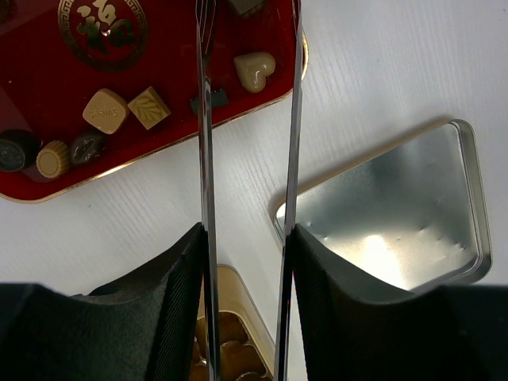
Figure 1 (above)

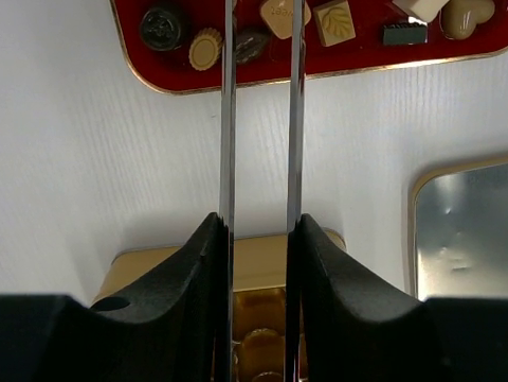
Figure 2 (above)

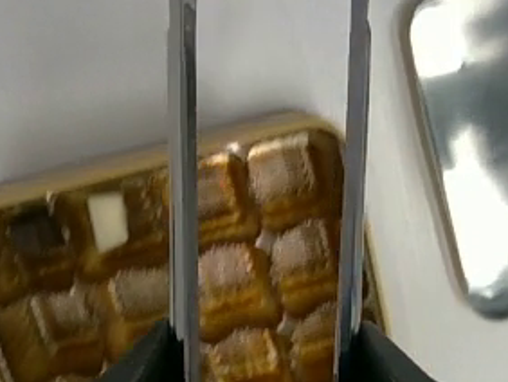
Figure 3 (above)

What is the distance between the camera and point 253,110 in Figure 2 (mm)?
~271 mm
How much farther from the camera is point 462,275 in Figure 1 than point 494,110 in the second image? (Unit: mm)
63 mm
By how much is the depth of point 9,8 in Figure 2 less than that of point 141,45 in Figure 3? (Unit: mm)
108 mm
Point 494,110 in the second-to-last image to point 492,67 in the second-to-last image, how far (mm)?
~29 mm
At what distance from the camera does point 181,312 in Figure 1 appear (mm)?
~87 mm
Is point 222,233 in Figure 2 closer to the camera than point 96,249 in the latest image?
yes
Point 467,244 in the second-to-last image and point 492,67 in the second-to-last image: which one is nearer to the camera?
point 492,67 in the second-to-last image
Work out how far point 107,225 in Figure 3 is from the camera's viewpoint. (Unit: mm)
~331 mm
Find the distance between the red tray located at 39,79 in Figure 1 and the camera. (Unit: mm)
~209 mm
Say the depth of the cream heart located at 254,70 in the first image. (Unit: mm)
~215 mm
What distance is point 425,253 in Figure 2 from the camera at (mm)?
~322 mm
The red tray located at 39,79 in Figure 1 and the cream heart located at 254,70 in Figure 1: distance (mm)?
~146 mm
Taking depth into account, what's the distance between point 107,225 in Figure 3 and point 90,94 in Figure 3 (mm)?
~67 mm
